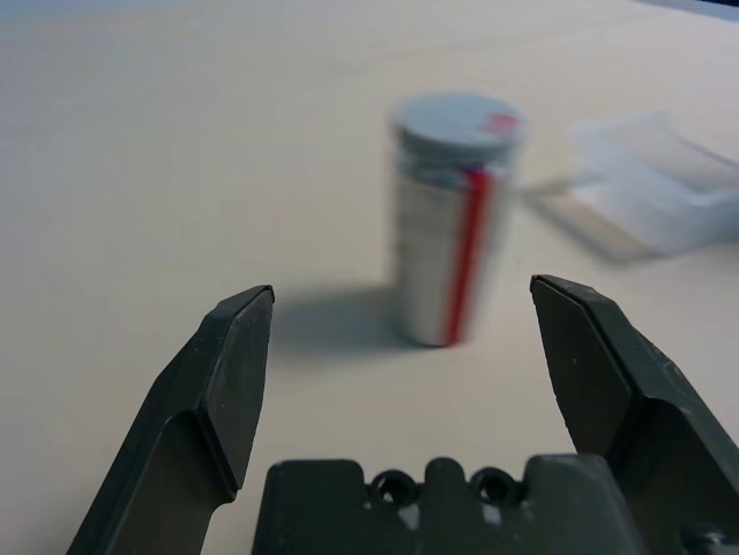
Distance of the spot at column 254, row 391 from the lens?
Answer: 106 millimeters.
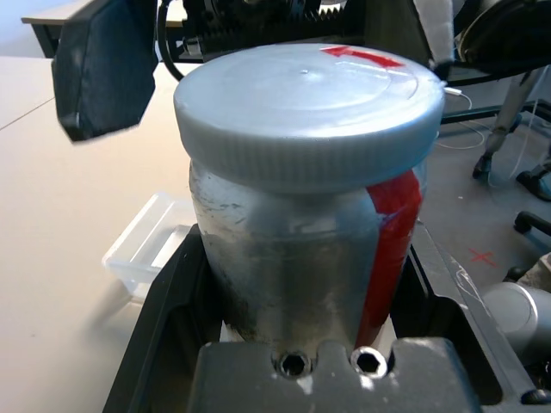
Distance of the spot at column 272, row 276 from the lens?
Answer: 80 millimeters.
